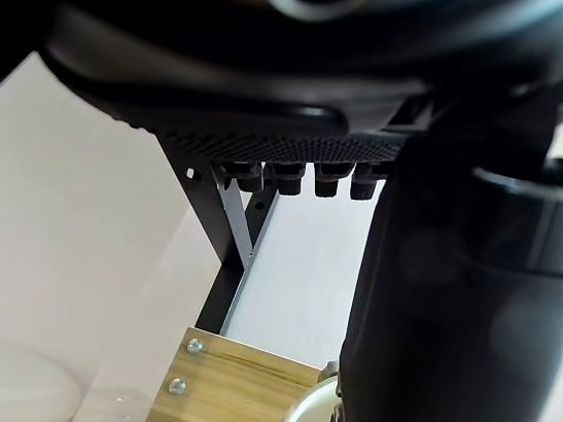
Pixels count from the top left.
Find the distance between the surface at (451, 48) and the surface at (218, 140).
4.7 centimeters
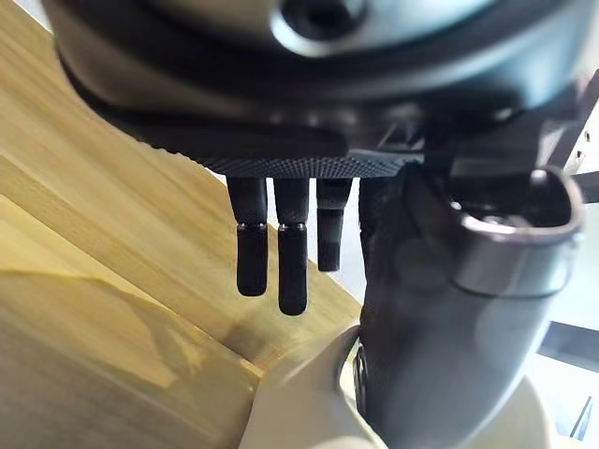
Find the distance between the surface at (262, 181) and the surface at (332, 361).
7.5 centimeters
